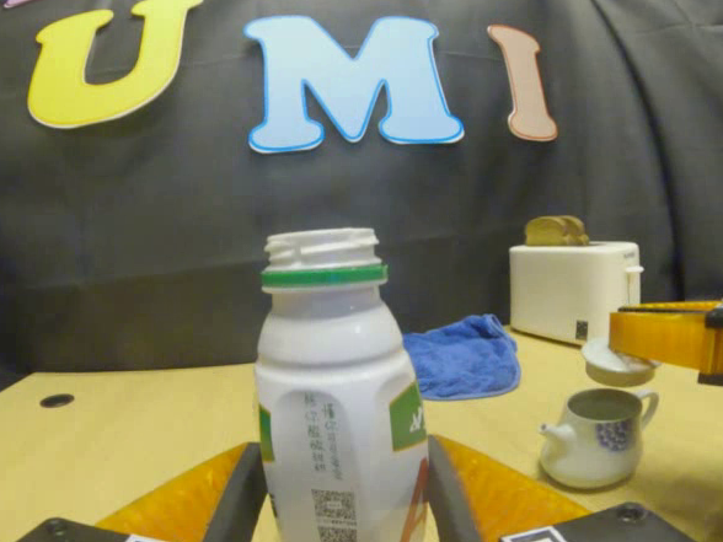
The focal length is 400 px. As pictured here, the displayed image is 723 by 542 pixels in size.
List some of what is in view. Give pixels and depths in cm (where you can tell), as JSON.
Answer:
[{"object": "teapot lid", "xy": [611, 360], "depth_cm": 19.8}, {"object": "white teapot", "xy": [599, 436], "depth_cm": 19.8}, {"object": "white water bottle", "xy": [341, 424]}]

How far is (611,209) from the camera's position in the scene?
2.478 ft

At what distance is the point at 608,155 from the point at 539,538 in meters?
0.94

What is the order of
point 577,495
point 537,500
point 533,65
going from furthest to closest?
point 533,65 → point 577,495 → point 537,500

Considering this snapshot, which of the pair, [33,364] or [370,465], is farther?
[33,364]

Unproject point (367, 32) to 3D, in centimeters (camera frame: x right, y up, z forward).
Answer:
(2.0, 51.2, 61.9)

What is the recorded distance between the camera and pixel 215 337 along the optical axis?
0.58 metres

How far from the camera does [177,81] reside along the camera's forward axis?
53.9cm

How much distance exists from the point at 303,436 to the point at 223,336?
0.53 metres

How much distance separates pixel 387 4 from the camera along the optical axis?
627 mm

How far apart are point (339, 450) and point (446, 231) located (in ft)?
1.98

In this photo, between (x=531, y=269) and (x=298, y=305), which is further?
(x=531, y=269)

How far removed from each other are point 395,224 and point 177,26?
0.58 meters

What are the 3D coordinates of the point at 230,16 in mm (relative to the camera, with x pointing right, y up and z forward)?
(-231, 539, 556)

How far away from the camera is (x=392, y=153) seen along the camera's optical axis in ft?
2.08

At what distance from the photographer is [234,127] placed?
57.0cm

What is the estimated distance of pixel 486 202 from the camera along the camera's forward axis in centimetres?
68.3

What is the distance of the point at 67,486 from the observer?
0.22 m
